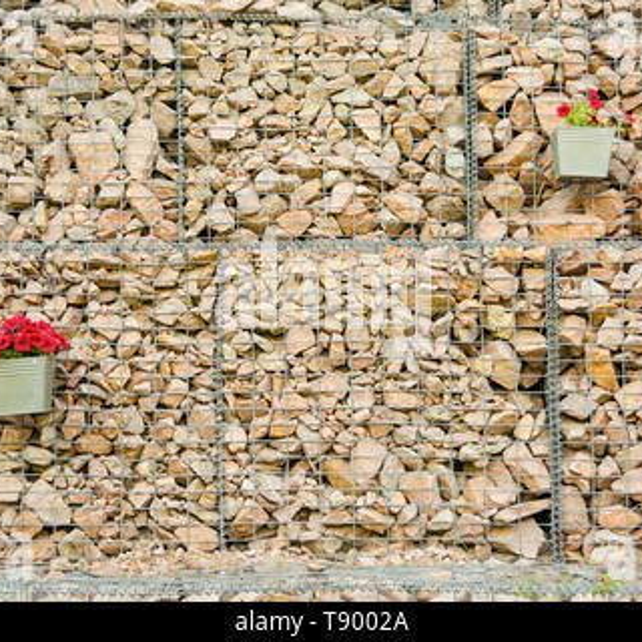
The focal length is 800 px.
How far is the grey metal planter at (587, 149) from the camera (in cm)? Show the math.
Endpoints: (552, 149), (613, 149)
Actual span: about 30.3 cm
Span in pixels = 613 - 552 = 61 px
Distance from the camera = focal length * actual span / span in pixels = 800 * 30.3 / 61 = 397.4 cm
